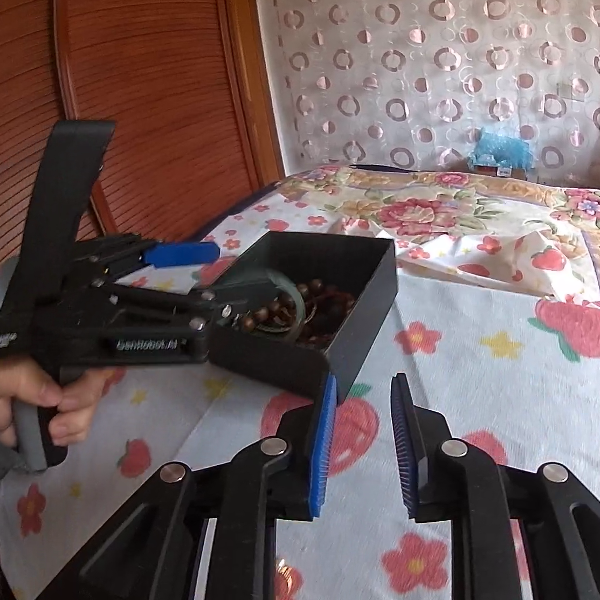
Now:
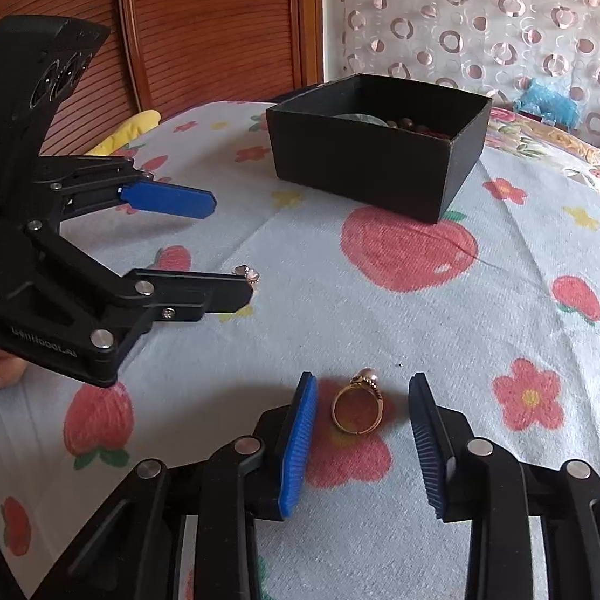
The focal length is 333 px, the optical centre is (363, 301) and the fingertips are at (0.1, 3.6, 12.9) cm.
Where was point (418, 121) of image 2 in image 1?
[327, 280]
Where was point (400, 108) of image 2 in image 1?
[311, 267]
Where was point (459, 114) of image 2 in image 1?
[367, 262]
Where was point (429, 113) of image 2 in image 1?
[338, 265]
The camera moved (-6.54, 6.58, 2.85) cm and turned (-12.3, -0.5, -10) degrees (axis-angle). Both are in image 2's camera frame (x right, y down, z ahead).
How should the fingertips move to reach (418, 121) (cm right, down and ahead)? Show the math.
In image 1: (327, 280)
Lens distortion: too large to triangulate
Depth by eye ≈ 25.8 cm
Right of the camera ≈ 4.8 cm
Down from the camera ≈ -15.8 cm
Offset = (right, down, depth) - fingertips = (4.8, -15.8, 25.8) - (0.1, 3.6, 12.9) = (4.7, -19.4, 12.9) cm
If I closed now, would that point be between the fingertips? no
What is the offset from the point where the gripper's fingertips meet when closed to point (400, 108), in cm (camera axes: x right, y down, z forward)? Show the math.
In image 1: (311, 267)
Lens distortion: too large to triangulate
Depth by eye ≈ 25.8 cm
Right of the camera ≈ 3.3 cm
Down from the camera ≈ -17.1 cm
Offset = (right, down, depth) - fingertips = (3.3, -17.1, 25.8) - (0.1, 3.6, 12.9) = (3.2, -20.7, 12.9) cm
If I closed now, would that point be between the fingertips? no
